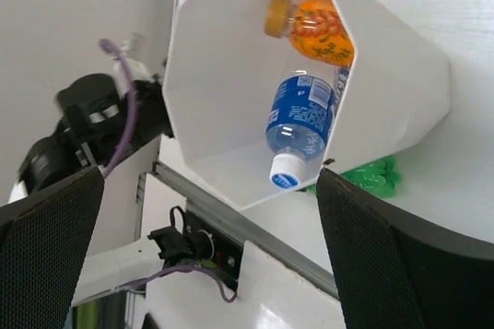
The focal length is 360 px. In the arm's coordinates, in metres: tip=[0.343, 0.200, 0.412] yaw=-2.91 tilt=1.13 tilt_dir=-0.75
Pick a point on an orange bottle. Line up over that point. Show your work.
Orange bottle: pixel (312, 27)
Going straight down, the gripper lands at: (485, 141)
Error right in the picture ~ -0.098 m
Error up in the picture ~ 0.112 m
Picture right, in the arm's axes = (cos(yaw), sin(yaw)) = (cos(-2.91), sin(-2.91)) = (-0.973, -0.230)
Picture up, in the arm's axes = (-sin(yaw), cos(yaw)) = (0.230, -0.973)
Move = error right * picture right + error up * picture up = -0.098 * (-0.973, -0.230) + 0.112 * (0.230, -0.973) = (0.121, -0.086) m
Target = tip + move = (0.343, 0.200) + (0.121, -0.086) = (0.464, 0.114) m
Distance to move = sqrt(0.121**2 + (-0.086)**2) = 0.148 m
Already lined up (within 0.02 m)? 0.148 >= 0.02, so no
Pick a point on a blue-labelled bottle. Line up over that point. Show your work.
Blue-labelled bottle: pixel (300, 117)
Going straight down, the gripper lands at: (485, 141)
Error right in the picture ~ -0.096 m
Error up in the picture ~ 0.025 m
Picture right, in the arm's axes = (cos(yaw), sin(yaw)) = (cos(-2.91), sin(-2.91)) = (-0.973, -0.230)
Picture up, in the arm's axes = (-sin(yaw), cos(yaw)) = (0.230, -0.973)
Move = error right * picture right + error up * picture up = -0.096 * (-0.973, -0.230) + 0.025 * (0.230, -0.973) = (0.099, -0.002) m
Target = tip + move = (0.343, 0.200) + (0.099, -0.002) = (0.442, 0.198) m
Distance to move = sqrt(0.099**2 + (-0.002)**2) = 0.099 m
Already lined up (within 0.02 m)? 0.099 >= 0.02, so no
